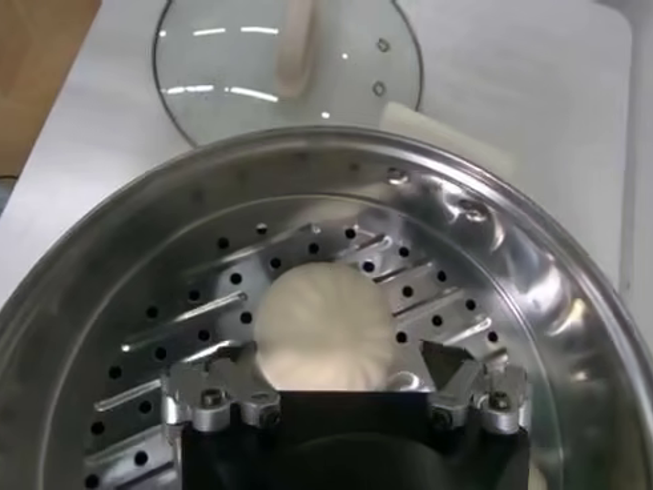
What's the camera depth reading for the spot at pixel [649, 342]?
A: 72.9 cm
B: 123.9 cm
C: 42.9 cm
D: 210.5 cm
C
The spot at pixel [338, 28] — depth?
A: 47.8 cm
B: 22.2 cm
A
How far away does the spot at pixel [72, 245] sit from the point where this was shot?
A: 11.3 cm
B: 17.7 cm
B
